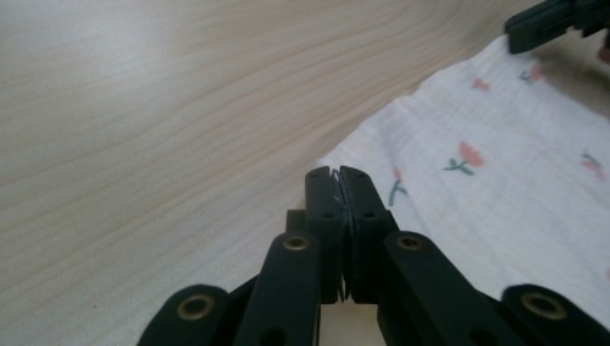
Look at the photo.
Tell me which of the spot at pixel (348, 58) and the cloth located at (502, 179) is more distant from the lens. The spot at pixel (348, 58) is further.
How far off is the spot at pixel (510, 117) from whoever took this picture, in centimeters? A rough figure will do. About 23 cm from the camera.
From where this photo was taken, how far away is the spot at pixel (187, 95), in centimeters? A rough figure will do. Maybe 16 cm.
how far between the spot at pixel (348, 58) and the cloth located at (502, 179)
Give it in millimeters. 124 mm
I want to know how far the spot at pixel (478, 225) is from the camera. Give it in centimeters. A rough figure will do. I'd estimate 16 cm.
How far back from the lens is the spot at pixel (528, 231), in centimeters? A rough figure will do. Close to 17 cm.
